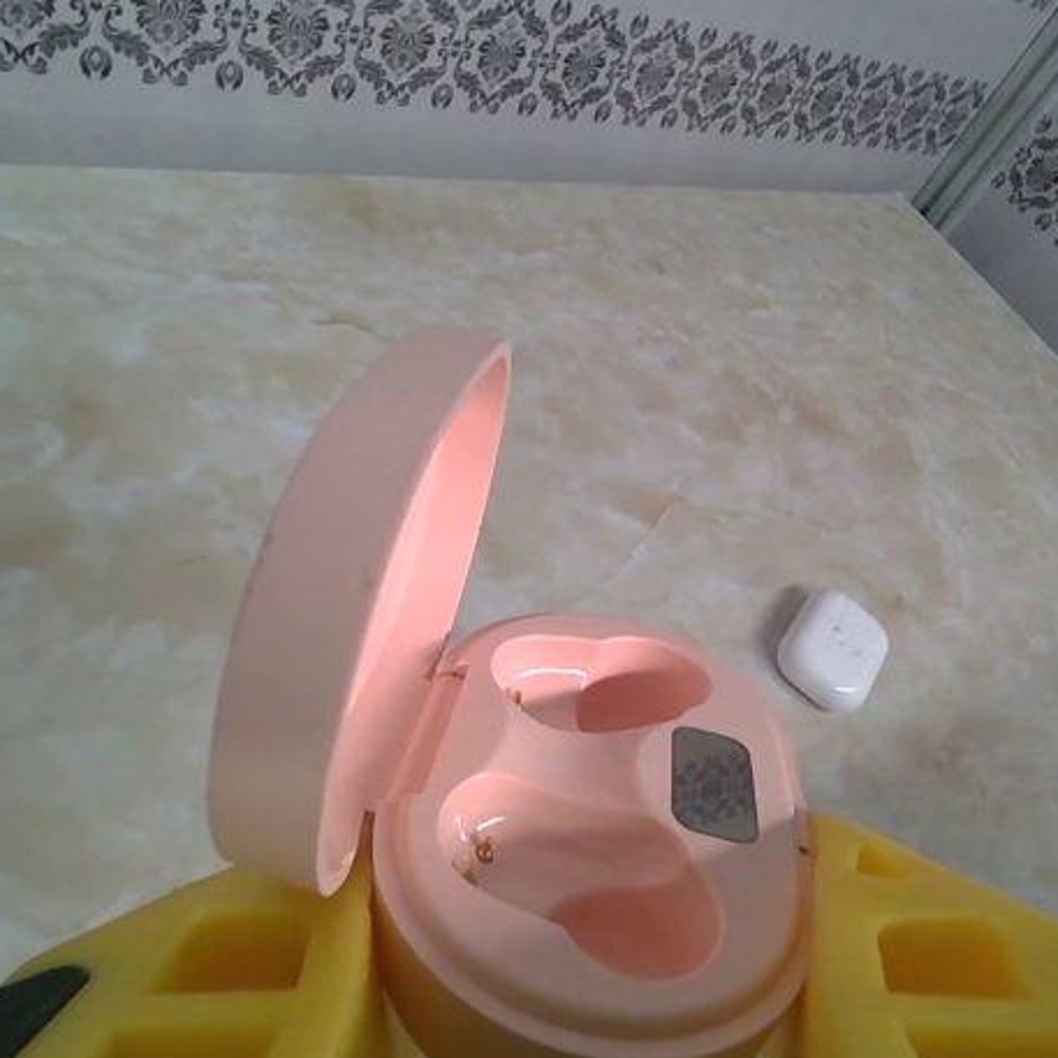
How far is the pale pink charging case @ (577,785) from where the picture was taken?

3 inches

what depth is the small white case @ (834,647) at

16 inches

